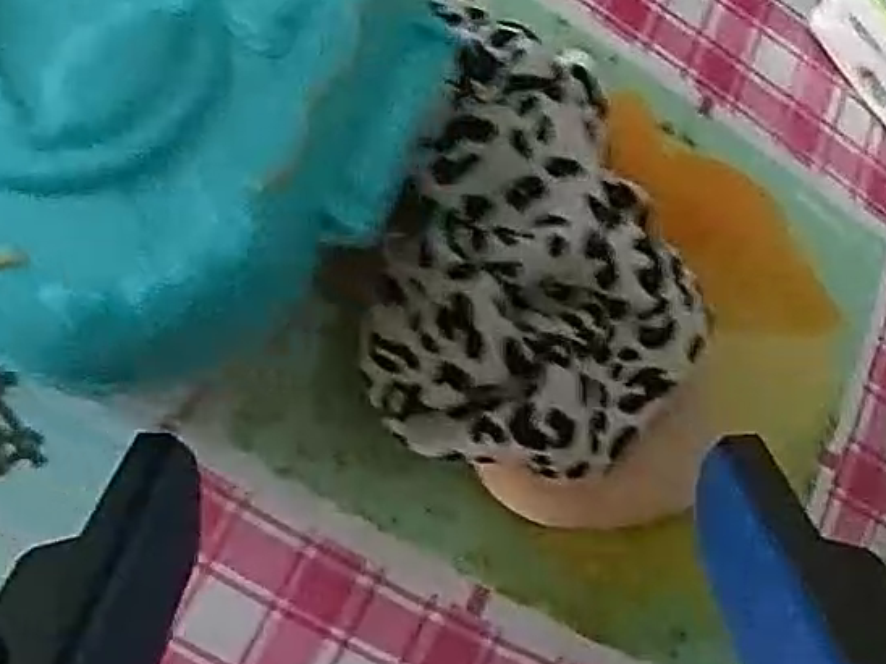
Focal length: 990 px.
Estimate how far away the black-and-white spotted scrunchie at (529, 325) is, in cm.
16.1
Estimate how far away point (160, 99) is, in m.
0.092
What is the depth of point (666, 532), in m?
0.182
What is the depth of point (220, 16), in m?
0.097
